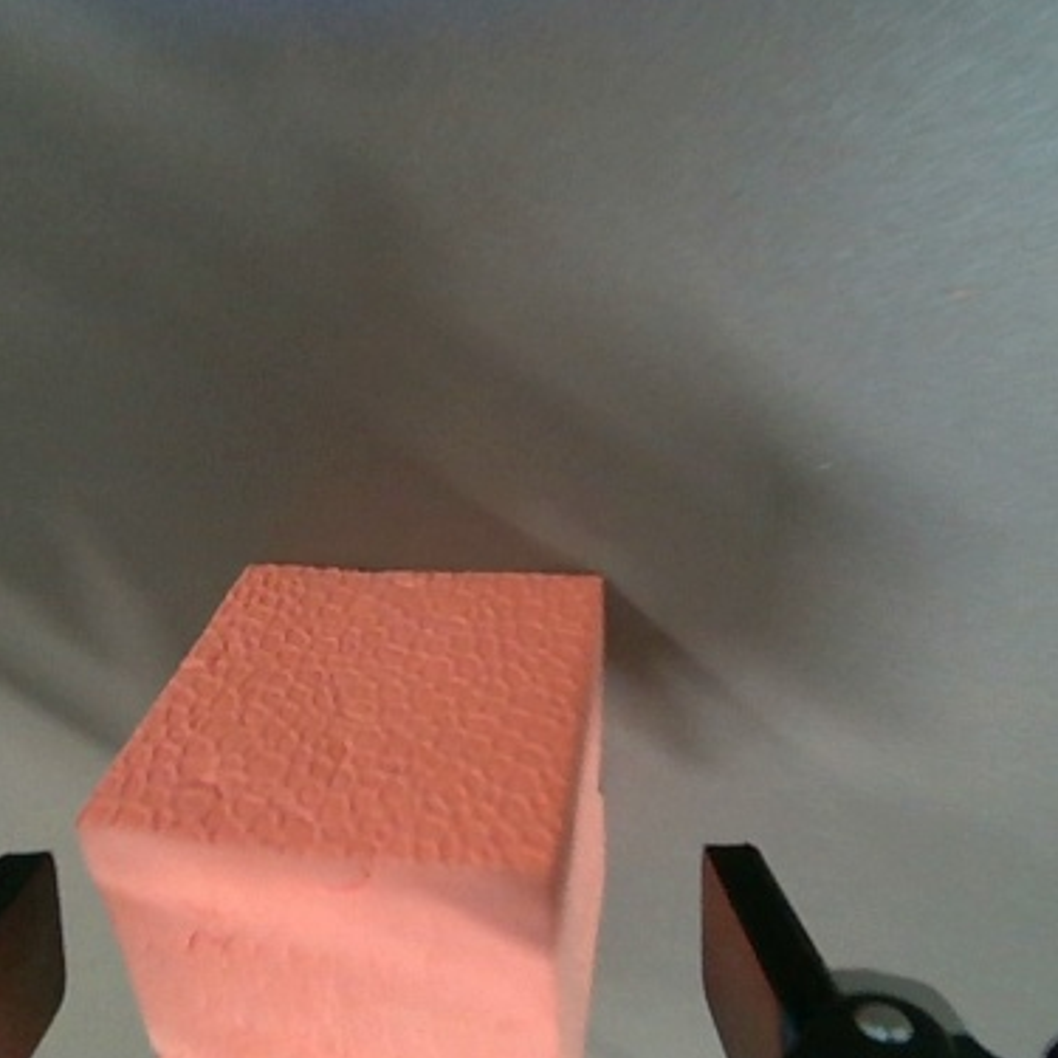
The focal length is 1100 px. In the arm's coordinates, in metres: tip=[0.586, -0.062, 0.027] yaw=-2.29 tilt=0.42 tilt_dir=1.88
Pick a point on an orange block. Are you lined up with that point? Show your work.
Orange block: pixel (345, 830)
Going straight down, the gripper lands at: (383, 873)
Offset right in the image ≈ 0.004 m
Offset up in the image ≈ 0.034 m
Image right, in the arm's axes = (cos(yaw), sin(yaw)) = (cos(-2.29), sin(-2.29)) = (-0.659, -0.752)
Image up, in the arm's axes = (-sin(yaw), cos(yaw)) = (0.752, -0.659)
Move = offset right × image right + offset up × image up = 0.004 × (-0.659, -0.752) + 0.034 × (0.752, -0.659) = (0.023, -0.025) m
Goal = tip + move = (0.586, -0.062) + (0.023, -0.025) = (0.609, -0.087) m
Length of the move = √(0.023² + (-0.025)²) = 0.034 m
Lined up (within 0.02 m)? 0.034 ≥ 0.02, so no
